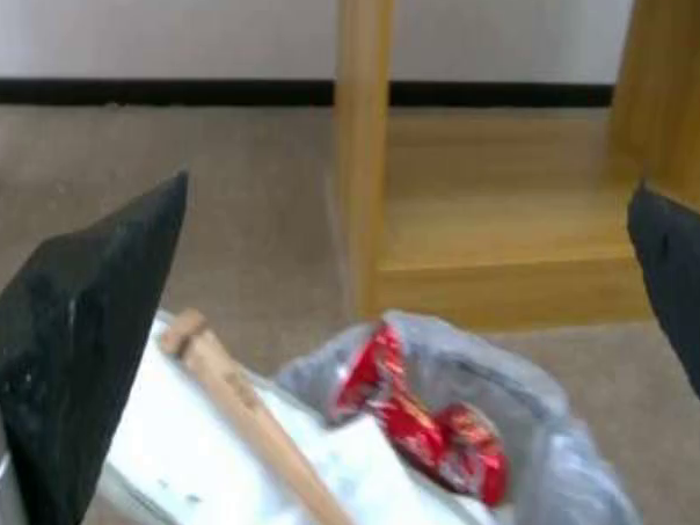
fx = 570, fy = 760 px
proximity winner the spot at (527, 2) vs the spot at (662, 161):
spot at (662, 161)
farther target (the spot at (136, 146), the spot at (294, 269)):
spot at (136, 146)
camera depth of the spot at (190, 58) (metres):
1.3
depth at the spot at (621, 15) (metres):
1.3
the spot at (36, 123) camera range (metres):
1.2
